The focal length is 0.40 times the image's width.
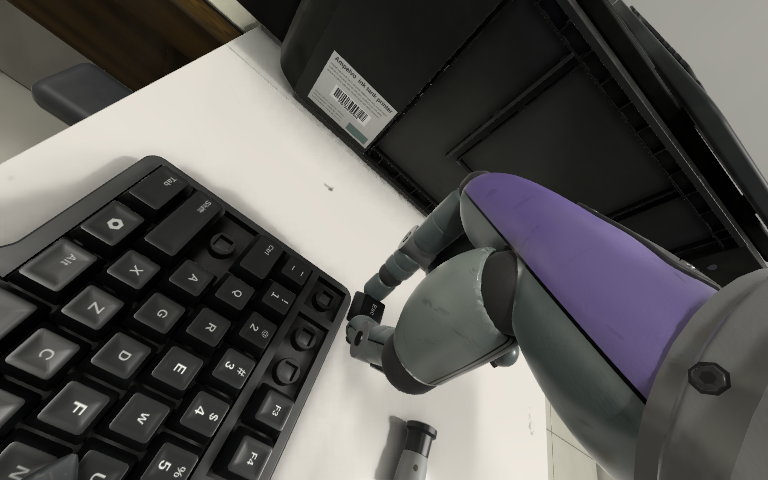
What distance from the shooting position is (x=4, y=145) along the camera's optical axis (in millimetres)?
738

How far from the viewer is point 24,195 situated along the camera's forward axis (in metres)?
0.143

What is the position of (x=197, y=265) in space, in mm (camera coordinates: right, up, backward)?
(-86, -12, -150)

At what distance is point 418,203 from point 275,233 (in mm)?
141

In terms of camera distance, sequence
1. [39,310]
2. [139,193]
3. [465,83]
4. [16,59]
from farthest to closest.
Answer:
[16,59] > [465,83] > [139,193] > [39,310]

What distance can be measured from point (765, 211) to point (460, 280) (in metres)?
0.279

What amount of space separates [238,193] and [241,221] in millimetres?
33

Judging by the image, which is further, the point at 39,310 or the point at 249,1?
the point at 249,1

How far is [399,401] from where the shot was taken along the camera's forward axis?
21.2 centimetres

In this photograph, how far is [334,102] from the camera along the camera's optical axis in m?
0.260

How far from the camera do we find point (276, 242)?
0.188m

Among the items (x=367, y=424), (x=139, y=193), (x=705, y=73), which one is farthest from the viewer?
(x=705, y=73)

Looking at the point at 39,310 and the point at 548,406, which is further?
the point at 548,406

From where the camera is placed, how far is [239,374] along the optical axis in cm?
14.2

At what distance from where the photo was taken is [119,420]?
11.4 cm

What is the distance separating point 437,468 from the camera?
0.208m

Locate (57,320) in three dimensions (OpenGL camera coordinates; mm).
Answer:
(-120, -30, -119)

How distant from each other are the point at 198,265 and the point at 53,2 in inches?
15.63

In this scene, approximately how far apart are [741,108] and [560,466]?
4.735 ft

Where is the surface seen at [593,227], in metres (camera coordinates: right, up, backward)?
(0.047, 0.003, -0.073)

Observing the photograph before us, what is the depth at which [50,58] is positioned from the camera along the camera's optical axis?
0.870m

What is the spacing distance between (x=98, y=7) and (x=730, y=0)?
3.404 feet

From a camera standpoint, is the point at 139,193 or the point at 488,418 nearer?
the point at 139,193
